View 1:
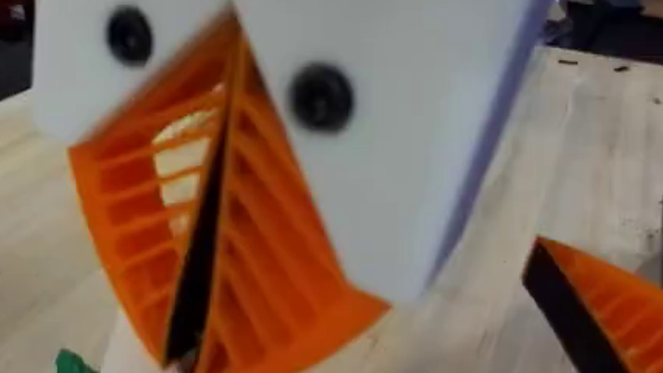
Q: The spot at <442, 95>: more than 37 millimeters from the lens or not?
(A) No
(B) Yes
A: (B)
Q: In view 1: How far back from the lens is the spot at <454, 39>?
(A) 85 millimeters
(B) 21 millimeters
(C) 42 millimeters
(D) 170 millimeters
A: (A)
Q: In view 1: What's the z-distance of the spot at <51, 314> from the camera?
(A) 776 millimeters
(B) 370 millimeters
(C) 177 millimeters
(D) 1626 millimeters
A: (B)
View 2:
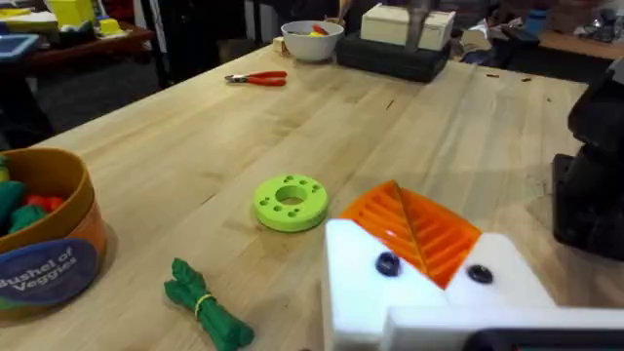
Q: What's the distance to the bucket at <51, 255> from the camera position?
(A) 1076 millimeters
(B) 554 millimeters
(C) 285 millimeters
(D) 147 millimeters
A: (C)
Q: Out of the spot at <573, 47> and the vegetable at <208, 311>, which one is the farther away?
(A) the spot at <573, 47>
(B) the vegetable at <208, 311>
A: (A)
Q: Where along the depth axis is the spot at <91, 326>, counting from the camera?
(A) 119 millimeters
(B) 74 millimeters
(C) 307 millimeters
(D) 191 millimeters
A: (C)
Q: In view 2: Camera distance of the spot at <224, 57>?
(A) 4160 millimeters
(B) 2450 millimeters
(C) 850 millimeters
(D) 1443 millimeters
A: (B)
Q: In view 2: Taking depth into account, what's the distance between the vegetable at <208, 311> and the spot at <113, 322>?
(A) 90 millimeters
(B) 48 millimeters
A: (A)
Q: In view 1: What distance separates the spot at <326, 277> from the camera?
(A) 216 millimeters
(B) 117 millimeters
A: (B)
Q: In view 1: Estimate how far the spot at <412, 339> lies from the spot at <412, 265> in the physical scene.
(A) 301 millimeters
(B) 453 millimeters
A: (A)
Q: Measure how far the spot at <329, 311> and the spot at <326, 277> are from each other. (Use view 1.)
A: 7 millimeters
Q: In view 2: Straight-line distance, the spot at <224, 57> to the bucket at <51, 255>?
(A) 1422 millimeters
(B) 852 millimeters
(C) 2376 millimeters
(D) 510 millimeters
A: (C)
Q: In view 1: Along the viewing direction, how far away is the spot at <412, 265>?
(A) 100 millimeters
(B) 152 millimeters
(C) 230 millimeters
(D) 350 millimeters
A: (A)
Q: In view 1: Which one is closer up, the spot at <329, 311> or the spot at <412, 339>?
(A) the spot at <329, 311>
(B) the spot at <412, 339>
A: (A)
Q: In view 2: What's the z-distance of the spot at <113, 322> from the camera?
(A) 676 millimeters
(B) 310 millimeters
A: (B)
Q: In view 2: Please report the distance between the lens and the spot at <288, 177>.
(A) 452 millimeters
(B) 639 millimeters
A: (A)
